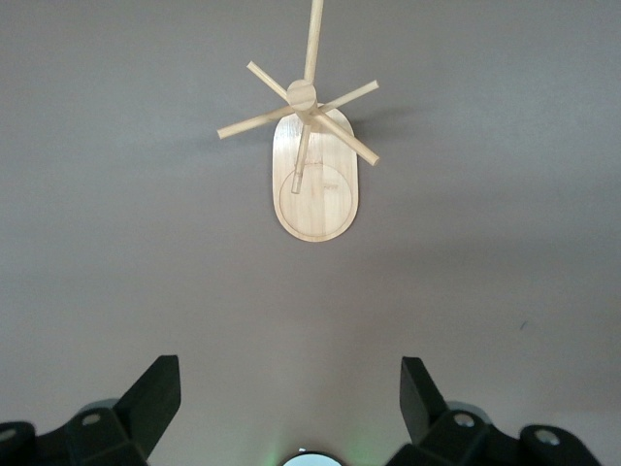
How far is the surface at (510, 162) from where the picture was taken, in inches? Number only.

23.5

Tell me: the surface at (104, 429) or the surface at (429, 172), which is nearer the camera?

surface at (104, 429)

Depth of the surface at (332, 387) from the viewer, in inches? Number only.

27.2

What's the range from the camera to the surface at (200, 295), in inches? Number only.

26.0

